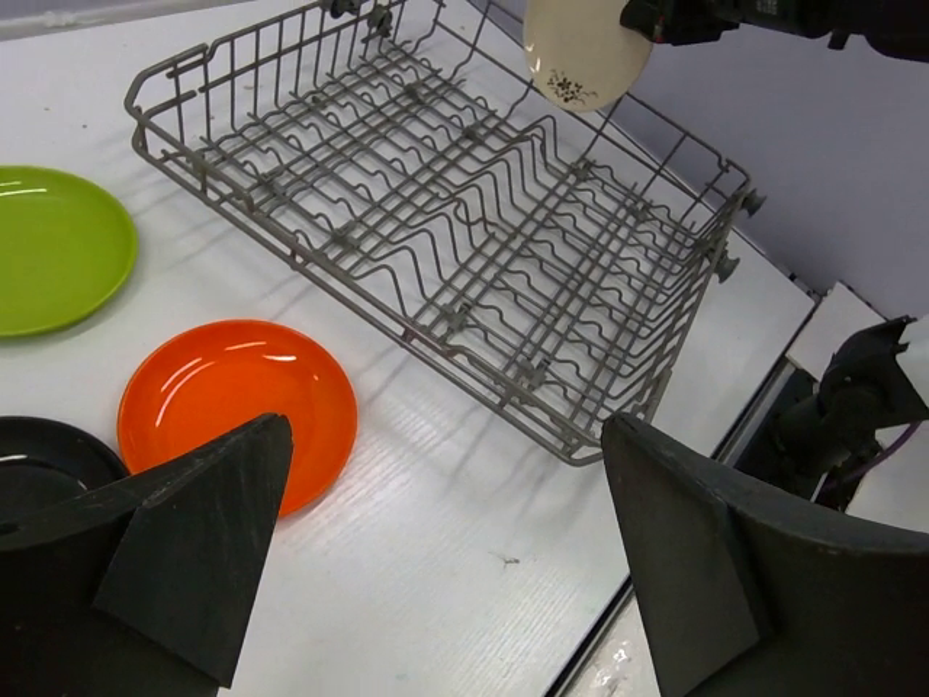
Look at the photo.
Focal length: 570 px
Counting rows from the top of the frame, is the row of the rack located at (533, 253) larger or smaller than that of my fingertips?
Smaller.
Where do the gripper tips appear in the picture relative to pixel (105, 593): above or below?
Above.
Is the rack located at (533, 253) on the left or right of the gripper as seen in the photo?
Right.
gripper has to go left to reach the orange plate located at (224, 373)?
Yep.
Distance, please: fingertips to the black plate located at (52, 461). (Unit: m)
About 0.310 m.
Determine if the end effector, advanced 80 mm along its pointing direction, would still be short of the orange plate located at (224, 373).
Yep.
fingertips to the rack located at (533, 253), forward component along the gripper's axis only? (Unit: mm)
About 354 mm.
